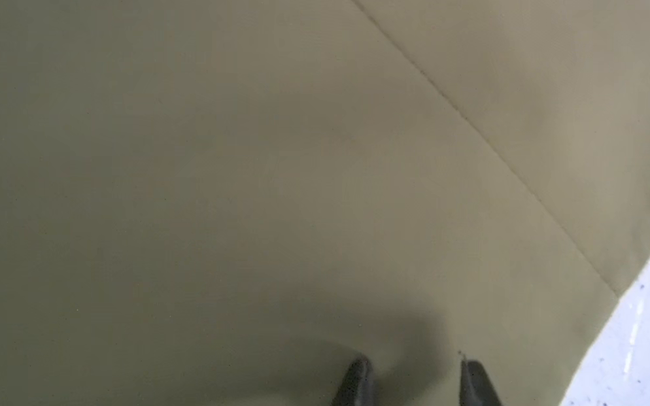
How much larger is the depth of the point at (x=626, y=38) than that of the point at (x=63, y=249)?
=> 0.025 m.
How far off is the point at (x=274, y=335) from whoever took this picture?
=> 0.095 m.
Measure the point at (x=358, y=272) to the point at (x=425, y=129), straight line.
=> 0.033 m.
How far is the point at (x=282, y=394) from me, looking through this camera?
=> 0.100 m.
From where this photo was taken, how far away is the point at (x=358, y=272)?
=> 0.097 m.
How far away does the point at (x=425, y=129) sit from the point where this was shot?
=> 0.098 m.
